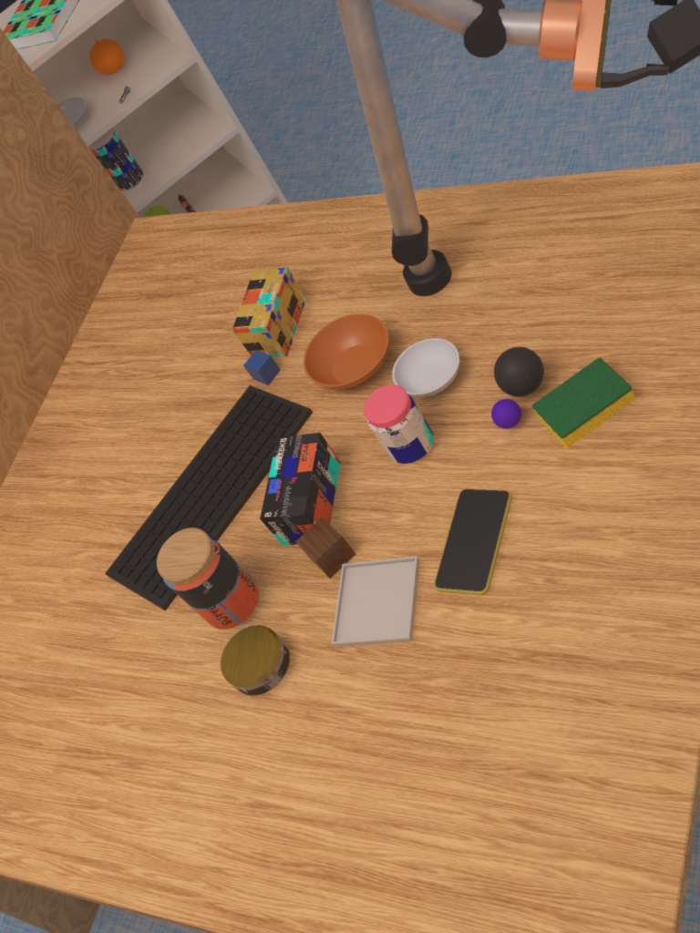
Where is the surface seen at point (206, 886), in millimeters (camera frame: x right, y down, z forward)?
(-166, 487, 1334)

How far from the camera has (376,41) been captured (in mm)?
1406

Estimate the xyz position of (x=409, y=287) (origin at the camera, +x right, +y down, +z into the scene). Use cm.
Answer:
(9.0, -27.0, 173.6)

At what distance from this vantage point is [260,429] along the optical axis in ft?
5.551

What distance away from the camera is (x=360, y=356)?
67.43 inches

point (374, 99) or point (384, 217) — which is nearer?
point (374, 99)

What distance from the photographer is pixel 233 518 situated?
1.634 metres

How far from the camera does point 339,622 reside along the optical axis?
4.798 feet

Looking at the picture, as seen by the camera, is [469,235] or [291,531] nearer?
[291,531]

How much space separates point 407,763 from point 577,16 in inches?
35.53

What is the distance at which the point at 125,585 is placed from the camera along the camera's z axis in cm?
163.1

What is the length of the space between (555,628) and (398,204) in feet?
2.084

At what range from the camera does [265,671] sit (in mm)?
1426

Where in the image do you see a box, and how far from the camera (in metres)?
(270, 312), 1.743 metres

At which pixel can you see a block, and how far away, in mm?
[325, 548], 1481 mm

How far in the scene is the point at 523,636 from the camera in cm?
135.2

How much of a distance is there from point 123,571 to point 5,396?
1.414 ft

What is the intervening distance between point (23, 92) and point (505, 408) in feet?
3.284

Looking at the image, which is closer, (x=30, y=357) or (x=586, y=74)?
(x=586, y=74)
